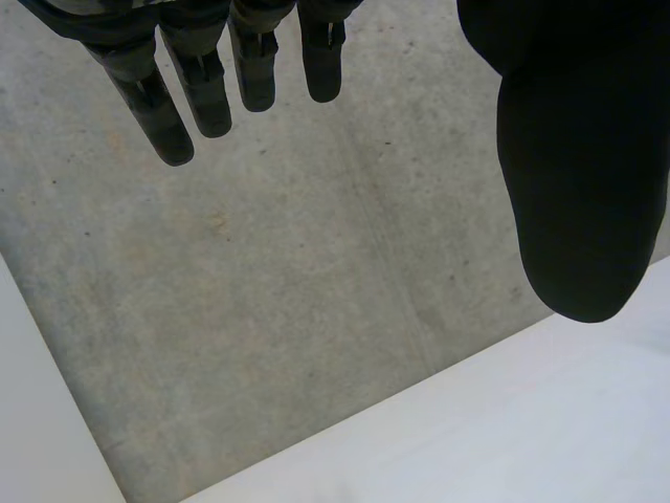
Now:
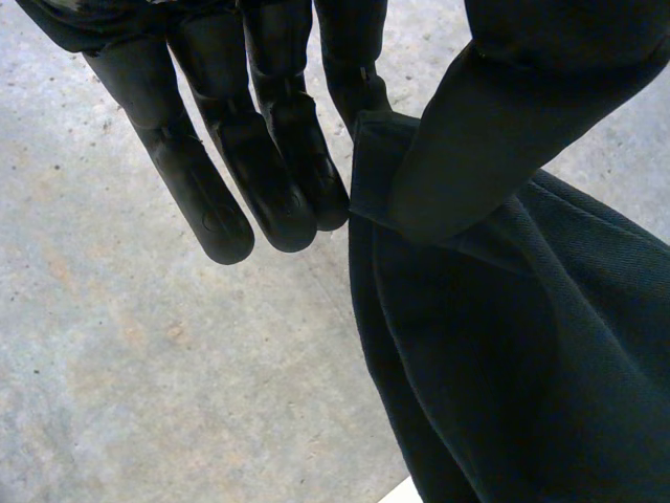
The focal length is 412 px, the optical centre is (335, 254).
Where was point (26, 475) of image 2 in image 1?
[74, 322]
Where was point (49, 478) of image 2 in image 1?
[93, 328]
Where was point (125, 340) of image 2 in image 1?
[170, 220]
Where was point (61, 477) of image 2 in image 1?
[103, 330]
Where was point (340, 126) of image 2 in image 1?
[412, 44]
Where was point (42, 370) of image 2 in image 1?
[92, 233]
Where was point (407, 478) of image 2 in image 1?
[403, 391]
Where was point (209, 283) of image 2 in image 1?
[255, 181]
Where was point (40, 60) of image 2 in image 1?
out of view
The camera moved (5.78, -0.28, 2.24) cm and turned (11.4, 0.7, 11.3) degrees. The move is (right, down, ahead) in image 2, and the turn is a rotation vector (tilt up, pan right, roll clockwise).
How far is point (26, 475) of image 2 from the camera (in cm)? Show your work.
In image 1: (74, 322)
Lens distortion: small
With the camera's turn undone = (74, 322) rotated by (-11.4, -0.7, -11.3) degrees = (77, 467)
Disparity in x = 77 - 26 = 51 px
Pixels from centre = 77 - 335 = -258 px
Depth = (focal length * move right - pixels from centre * move ahead) / disparity = (412 * 5.78 - (-258) * 2.24) / 51 = (2381.36 - (-577.92)) / 51 = 2959.28 / 51 = 58.0 cm
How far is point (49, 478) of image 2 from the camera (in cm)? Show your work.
In image 1: (93, 328)
Lens distortion: small
With the camera's turn undone = (93, 328) rotated by (-11.4, -0.7, -11.3) degrees = (98, 469)
Disparity in x = 98 - 49 = 49 px
Pixels from centre = 98 - 335 = -237 px
Depth = (focal length * move right - pixels from centre * move ahead) / disparity = (412 * 5.78 - (-237) * 2.24) / 49 = (2381.36 - (-530.88)) / 49 = 2912.24 / 49 = 59.4 cm
